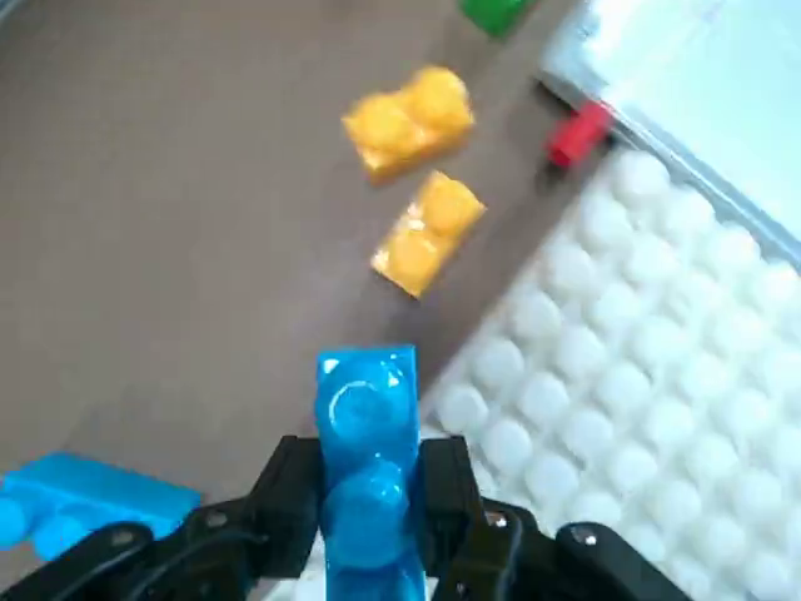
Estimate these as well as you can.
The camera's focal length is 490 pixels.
Query: For a 0.8 inches opening, is the yellow block at (432, 226) narrow enough?
Result: no
Query: What's the distance between the blue block at (366, 406) and the yellow block at (432, 226)?
Result: 5.6 inches
Query: how far is it the white baseplate at (623, 393) to the green block at (498, 19)
Result: 8.8 inches
Query: Give me the depth of the white baseplate at (623, 393).
Result: 10.3 inches
